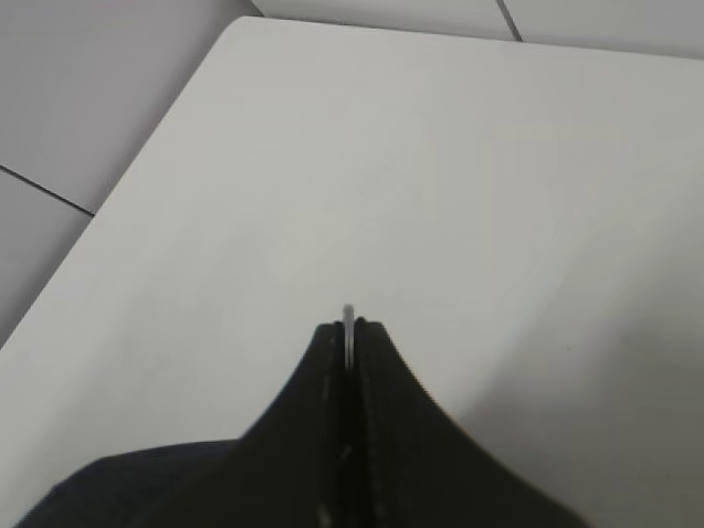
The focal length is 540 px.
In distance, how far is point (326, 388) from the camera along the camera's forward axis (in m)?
0.089

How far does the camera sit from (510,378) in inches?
11.09

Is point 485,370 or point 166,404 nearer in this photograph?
point 485,370

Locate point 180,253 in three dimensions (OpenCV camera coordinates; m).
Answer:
(-0.162, -0.010, 0.516)

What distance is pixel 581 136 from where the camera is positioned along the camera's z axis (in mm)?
322

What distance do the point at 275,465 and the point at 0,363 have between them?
0.677 m

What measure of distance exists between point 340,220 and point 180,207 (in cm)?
21.8

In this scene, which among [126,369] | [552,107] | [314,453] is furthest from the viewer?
[126,369]

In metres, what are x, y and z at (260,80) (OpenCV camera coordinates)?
(-0.098, -0.198, 0.577)

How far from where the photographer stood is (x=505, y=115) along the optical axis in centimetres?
36.4

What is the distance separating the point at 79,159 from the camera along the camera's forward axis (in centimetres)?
59.9

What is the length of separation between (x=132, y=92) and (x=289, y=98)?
0.196 meters

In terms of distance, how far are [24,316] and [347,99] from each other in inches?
17.93

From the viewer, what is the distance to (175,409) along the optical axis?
1.376ft

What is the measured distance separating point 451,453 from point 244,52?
63.2cm

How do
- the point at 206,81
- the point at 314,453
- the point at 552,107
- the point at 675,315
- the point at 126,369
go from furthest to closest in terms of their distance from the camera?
the point at 206,81 → the point at 126,369 → the point at 552,107 → the point at 675,315 → the point at 314,453

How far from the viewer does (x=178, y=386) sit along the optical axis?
1.409 feet

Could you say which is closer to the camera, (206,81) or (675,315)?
(675,315)

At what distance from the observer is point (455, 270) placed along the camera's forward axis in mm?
332

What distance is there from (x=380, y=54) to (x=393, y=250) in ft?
0.682

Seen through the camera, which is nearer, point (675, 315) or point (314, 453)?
point (314, 453)

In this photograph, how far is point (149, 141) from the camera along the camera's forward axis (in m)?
0.640

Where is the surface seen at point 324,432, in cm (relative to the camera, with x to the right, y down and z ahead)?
(-0.4, 2.4, 7.7)
